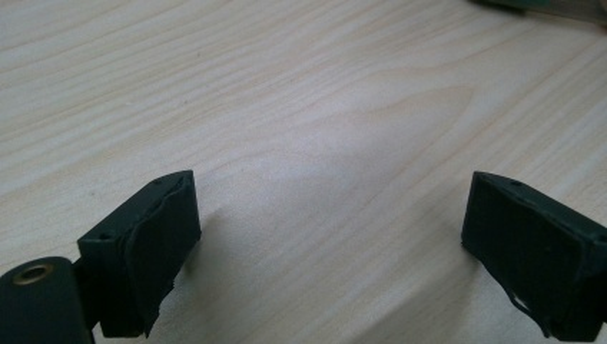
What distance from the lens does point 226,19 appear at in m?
0.149

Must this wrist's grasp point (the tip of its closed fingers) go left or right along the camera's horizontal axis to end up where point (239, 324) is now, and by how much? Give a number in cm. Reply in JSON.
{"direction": "left", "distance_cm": 2.8}

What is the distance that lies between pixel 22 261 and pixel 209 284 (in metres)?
0.061

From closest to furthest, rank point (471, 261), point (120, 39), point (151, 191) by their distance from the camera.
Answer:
1. point (151, 191)
2. point (471, 261)
3. point (120, 39)

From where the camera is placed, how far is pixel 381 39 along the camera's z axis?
14.2cm

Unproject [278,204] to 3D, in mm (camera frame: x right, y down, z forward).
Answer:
(-8, 11, 105)

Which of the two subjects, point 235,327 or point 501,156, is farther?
point 501,156

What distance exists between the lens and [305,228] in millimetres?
102

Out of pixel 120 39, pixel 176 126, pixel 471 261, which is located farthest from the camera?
pixel 120 39

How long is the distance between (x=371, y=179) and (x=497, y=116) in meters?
0.059

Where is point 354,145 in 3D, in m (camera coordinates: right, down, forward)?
(0.019, -0.010, 0.116)

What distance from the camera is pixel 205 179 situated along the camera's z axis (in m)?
0.110

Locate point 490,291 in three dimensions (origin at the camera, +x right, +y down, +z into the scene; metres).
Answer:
(0.056, 0.036, 0.092)

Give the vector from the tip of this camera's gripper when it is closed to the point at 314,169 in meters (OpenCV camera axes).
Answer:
(-0.006, -0.008, -0.002)

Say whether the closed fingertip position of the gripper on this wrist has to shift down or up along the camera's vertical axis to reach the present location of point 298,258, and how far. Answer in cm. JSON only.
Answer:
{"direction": "down", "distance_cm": 1.9}

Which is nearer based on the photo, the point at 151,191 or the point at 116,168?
the point at 151,191

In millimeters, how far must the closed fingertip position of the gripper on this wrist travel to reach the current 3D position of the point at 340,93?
42

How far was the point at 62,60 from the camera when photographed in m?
0.137

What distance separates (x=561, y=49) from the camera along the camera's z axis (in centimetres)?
13.8

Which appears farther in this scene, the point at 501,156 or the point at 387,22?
the point at 387,22

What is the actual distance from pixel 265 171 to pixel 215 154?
2.0 cm

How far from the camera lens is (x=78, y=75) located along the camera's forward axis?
5.24 inches

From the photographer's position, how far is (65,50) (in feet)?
0.460

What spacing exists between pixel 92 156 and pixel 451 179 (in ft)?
0.429

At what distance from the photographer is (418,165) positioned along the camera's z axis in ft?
0.367
